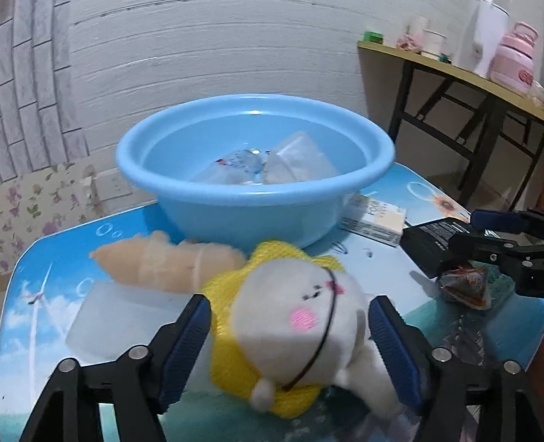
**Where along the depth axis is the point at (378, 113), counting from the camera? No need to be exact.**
96 centimetres

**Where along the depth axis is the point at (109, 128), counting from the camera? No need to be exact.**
63 centimetres

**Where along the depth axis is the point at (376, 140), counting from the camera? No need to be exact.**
23 centimetres

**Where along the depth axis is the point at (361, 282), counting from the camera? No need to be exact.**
21 centimetres

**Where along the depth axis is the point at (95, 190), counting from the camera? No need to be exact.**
72 centimetres

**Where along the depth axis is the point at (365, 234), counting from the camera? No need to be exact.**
26 centimetres

